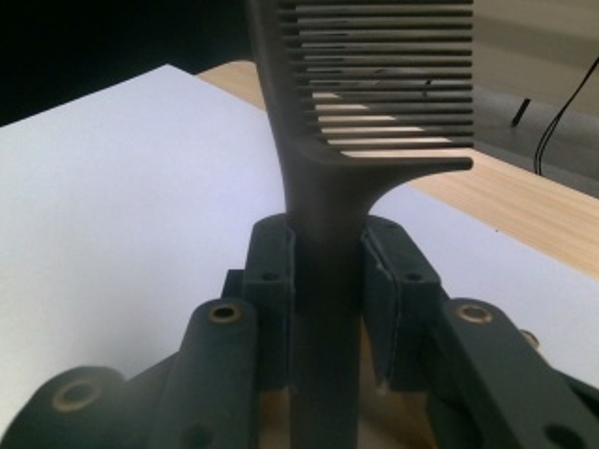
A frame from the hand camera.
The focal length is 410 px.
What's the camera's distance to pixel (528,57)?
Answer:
46.5 in
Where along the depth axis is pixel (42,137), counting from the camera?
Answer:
14.1 in
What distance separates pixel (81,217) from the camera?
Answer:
10.7 in
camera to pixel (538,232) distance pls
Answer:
10.7 in
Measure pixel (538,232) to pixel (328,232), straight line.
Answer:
9.4 in
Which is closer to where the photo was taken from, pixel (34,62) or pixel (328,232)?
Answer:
pixel (328,232)
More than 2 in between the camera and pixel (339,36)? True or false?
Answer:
true
